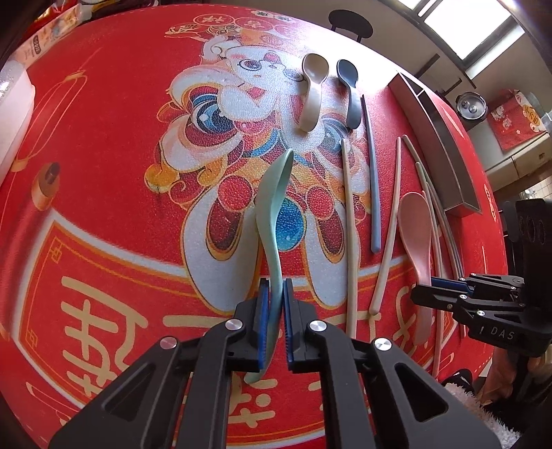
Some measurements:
The steel tray at pixel x=438, y=144 vs the mint green spoon at pixel x=272, y=211, which is nearer the lens?
the mint green spoon
Estimate the camera's range to the beige spoon at pixel x=312, y=90.
17.6 cm
From the camera's point of view, which is nearer: the blue-grey spoon at pixel x=350, y=90 or point x=303, y=197?
point x=303, y=197
